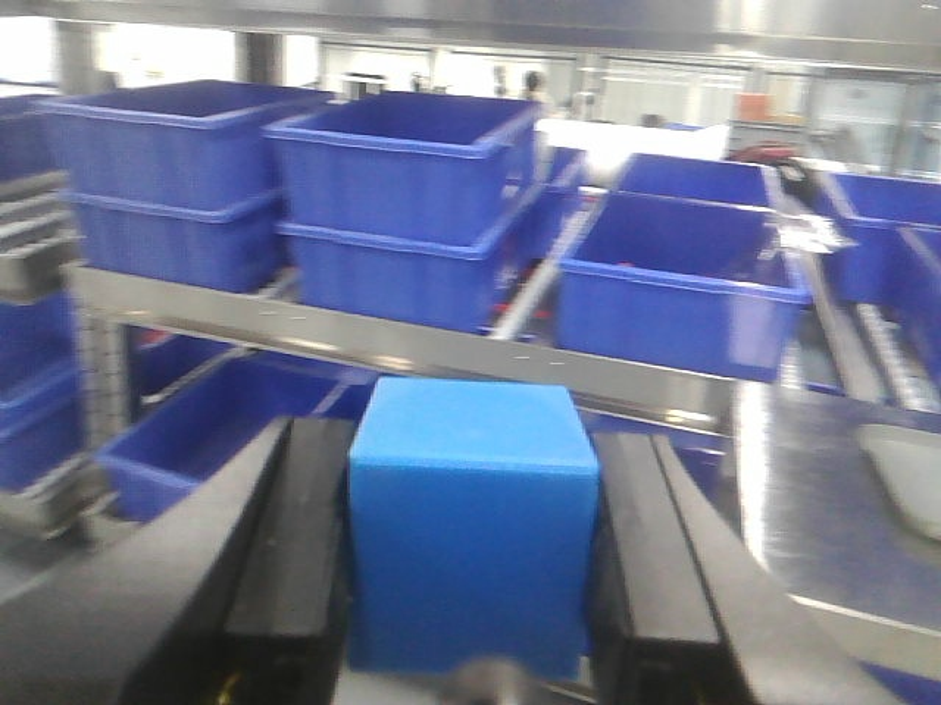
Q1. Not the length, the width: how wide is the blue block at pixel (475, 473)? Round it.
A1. Somewhere near 3 cm.

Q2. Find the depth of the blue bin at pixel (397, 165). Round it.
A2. Around 114 cm.

